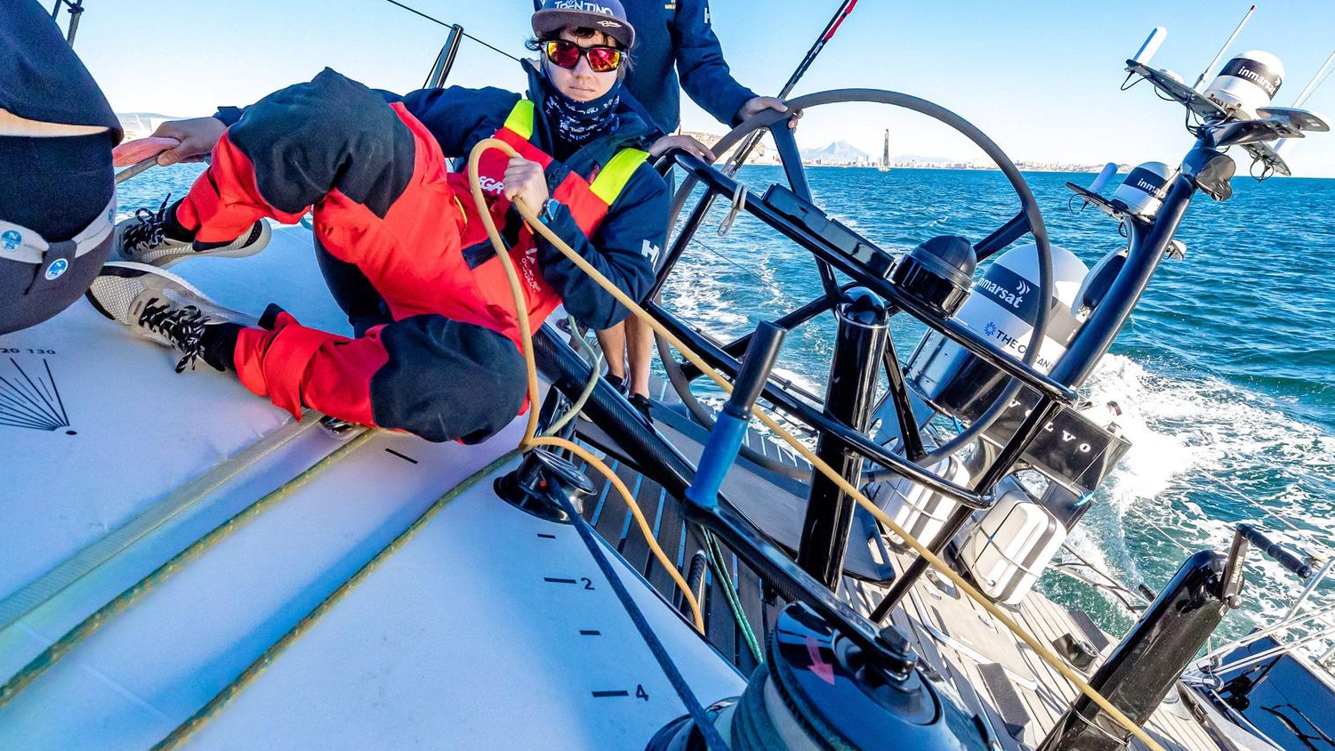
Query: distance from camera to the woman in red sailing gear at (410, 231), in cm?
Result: Roughly 157.3 centimeters.
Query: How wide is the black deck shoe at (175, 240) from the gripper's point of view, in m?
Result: Roughly 0.109 meters.
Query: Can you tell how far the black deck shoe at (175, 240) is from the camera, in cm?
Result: Roughly 159.4 centimeters.
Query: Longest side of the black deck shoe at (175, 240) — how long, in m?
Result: Roughly 0.293 meters.
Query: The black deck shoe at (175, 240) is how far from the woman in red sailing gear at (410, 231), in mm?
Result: Roughly 434 millimeters.
